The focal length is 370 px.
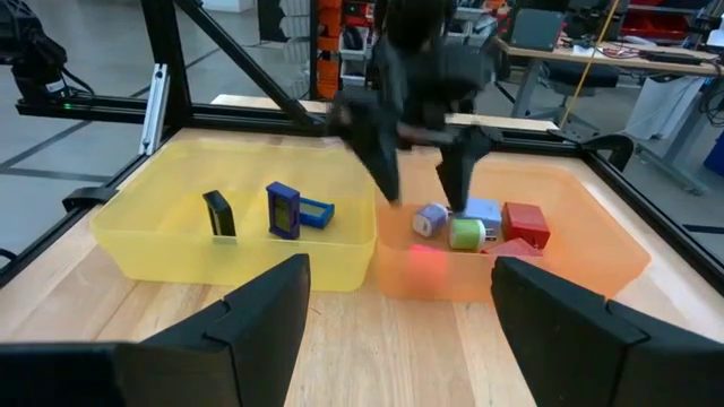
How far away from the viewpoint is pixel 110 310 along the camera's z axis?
0.321 meters

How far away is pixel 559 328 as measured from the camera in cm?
7.4

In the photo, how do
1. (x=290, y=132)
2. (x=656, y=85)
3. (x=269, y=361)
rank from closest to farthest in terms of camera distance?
1. (x=269, y=361)
2. (x=290, y=132)
3. (x=656, y=85)

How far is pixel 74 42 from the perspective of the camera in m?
3.807

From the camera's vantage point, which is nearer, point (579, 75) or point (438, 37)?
point (438, 37)

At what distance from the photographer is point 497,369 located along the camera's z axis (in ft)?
0.994

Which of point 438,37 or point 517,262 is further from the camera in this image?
point 438,37

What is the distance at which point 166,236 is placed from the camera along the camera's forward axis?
0.315m

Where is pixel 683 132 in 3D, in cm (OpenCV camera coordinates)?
(218.2, -49.6, 247.6)

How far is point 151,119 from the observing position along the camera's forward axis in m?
0.568

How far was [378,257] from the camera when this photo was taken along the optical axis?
1.103ft

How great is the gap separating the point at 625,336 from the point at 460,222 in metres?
0.367

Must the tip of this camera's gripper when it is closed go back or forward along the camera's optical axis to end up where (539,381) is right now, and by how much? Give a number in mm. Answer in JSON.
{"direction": "back", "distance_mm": 27}

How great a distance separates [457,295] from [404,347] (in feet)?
0.257

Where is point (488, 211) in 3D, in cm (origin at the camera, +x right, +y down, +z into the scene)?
(15.2, 0.8, 44.5)

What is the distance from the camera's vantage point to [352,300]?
351 millimetres

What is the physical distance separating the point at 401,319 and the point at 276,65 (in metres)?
3.536

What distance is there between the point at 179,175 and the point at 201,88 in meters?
2.928

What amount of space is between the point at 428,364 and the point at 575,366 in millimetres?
252

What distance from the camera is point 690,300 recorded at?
15.11 inches

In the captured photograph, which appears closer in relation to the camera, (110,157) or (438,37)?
(438,37)

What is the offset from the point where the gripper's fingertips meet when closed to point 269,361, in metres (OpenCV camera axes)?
(-0.030, 0.013, -0.034)

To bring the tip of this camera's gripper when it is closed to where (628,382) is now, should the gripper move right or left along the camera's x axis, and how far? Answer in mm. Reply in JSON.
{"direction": "right", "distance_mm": 32}

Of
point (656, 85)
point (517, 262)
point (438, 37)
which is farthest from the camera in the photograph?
point (656, 85)

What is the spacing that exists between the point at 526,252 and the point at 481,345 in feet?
0.420

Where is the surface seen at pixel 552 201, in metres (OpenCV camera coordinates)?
(0.254, -0.005, 0.489)

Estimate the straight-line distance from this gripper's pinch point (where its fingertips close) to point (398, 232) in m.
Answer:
0.340
